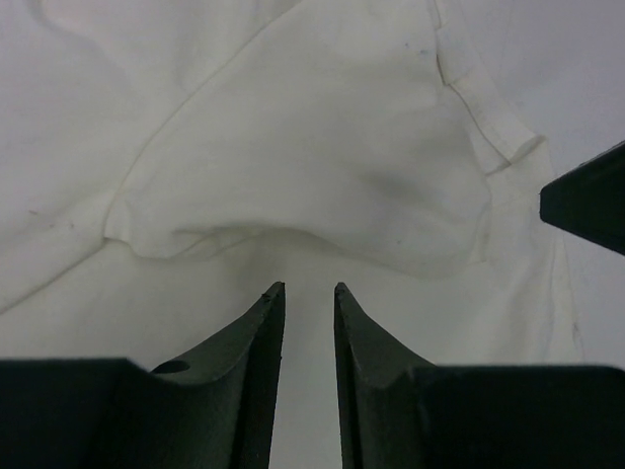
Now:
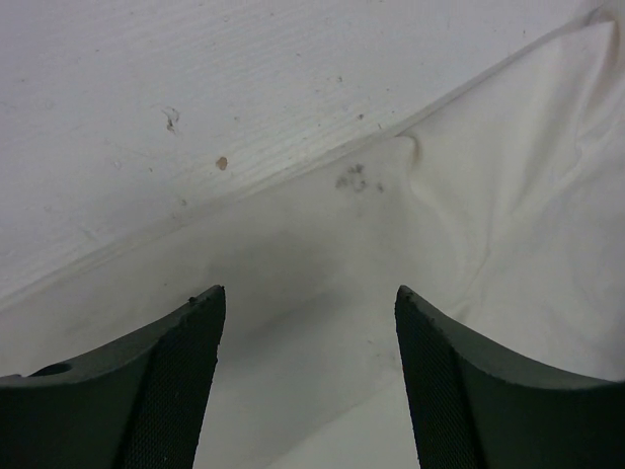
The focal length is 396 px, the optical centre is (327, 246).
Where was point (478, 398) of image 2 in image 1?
on the gripper
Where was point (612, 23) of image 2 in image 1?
out of view
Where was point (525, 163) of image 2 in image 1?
[244, 16]
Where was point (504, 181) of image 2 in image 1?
[219, 35]
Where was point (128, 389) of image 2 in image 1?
on the gripper
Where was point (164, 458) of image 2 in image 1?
on the gripper
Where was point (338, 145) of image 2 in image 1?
out of view
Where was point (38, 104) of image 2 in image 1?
out of view
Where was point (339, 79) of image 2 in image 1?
out of view
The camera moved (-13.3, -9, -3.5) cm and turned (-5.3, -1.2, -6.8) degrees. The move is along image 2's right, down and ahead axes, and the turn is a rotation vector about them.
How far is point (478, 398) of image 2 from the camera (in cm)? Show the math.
Match in image 1: it moves with the camera, so can't triangulate
Depth by eye ≈ 7.0 cm
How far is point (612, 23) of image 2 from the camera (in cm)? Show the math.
Match in image 1: out of view, so can't triangulate
Depth by eye ≈ 22.6 cm
